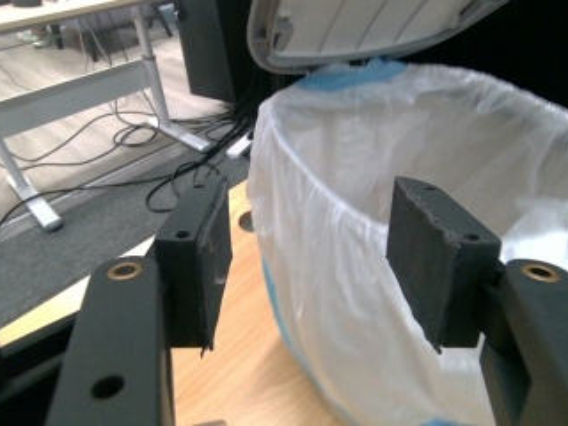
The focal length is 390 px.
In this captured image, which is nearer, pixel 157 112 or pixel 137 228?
pixel 137 228

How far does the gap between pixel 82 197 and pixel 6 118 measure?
1.401 feet

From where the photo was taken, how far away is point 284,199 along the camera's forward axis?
0.747 ft

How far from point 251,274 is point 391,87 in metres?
0.270

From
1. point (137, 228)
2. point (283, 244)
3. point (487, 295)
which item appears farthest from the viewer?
point (137, 228)

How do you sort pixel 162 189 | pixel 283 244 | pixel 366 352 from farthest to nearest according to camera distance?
pixel 162 189, pixel 283 244, pixel 366 352

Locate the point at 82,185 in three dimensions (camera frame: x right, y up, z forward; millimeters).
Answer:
(-925, 126, 1767)

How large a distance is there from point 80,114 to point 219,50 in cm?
106.9

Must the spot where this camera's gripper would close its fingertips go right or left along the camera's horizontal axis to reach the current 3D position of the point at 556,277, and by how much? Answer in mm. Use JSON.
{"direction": "right", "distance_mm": 46}

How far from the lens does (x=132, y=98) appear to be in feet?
8.130

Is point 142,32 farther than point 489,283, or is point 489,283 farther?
point 142,32

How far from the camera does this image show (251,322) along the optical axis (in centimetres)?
41.7

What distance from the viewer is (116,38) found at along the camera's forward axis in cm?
232.9

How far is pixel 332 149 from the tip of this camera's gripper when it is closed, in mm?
197

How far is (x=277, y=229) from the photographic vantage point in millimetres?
239

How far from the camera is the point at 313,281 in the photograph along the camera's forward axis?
0.663 feet

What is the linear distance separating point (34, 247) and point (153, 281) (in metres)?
1.674

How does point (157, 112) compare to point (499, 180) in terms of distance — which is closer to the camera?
point (499, 180)

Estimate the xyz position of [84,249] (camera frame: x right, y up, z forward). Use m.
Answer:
(-0.752, -0.137, 1.449)

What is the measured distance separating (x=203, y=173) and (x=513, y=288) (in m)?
1.814

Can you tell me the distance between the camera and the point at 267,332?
406 mm

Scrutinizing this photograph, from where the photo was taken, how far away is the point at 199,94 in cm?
225.3

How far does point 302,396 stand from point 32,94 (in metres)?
1.784

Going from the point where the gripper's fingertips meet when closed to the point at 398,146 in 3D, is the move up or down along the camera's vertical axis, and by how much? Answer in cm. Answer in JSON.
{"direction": "up", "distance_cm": 4.9}

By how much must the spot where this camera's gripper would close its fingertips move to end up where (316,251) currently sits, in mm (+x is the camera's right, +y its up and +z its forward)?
(12, -24, 90)

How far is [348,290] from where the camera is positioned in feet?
0.590

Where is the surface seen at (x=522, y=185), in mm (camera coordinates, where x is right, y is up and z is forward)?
(164, 19, 261)
